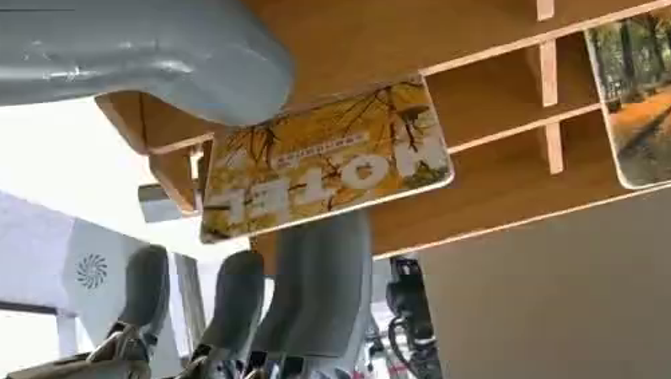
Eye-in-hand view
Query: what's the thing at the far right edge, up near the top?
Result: a board with an autumn tree scene
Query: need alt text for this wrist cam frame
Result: A tilted view of picture boards against a wooden rack, with grey gripper parts at the left.
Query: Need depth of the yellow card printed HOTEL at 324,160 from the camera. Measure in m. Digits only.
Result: 0.131
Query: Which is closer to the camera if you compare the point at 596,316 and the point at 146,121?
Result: point at 146,121
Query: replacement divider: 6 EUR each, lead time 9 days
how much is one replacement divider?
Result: 6 EUR
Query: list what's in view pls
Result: Grey gripper or robot parts, a wooden rack with dividers, two picture boards, and some black equipment with a cable in the background.
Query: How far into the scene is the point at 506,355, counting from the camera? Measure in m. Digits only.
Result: 0.318
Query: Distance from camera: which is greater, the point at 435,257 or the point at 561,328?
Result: point at 435,257
